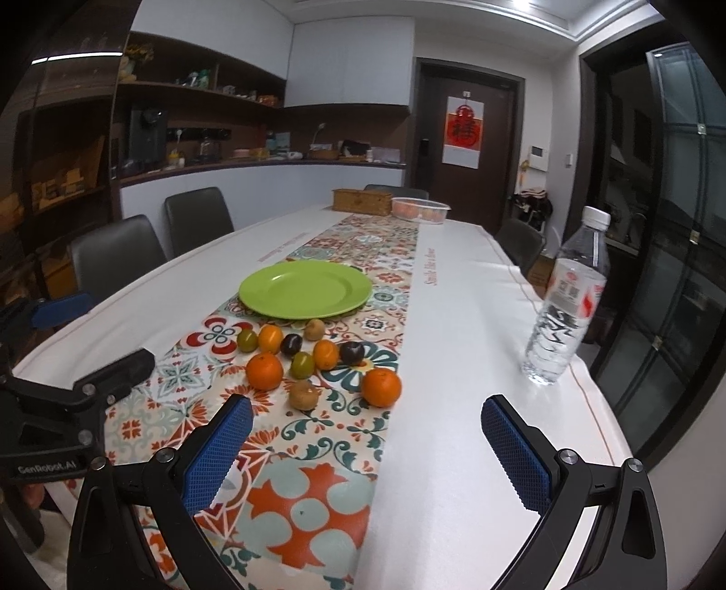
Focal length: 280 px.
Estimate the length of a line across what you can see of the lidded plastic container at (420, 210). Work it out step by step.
True span ≈ 23.9 cm
Edge pixels: (391, 206), (447, 213)
Span in the image = √((447 − 391)² + (213 − 206)²) = 56 px
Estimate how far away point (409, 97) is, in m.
1.592
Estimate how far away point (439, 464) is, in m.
0.210
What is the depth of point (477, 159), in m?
2.112
